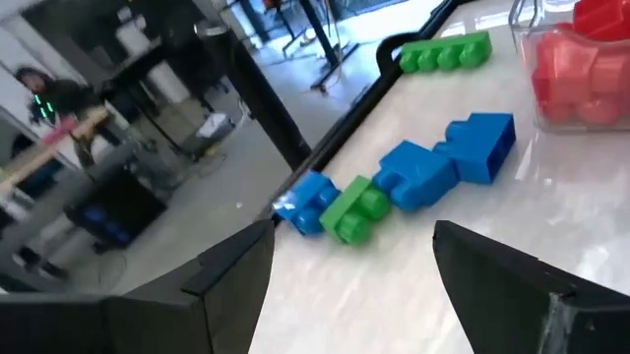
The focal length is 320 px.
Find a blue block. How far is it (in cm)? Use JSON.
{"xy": [416, 176], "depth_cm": 29.2}
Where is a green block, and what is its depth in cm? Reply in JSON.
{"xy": [359, 206], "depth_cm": 31.0}
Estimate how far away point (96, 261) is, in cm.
261.1
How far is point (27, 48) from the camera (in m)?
2.388
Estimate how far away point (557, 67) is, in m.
0.252
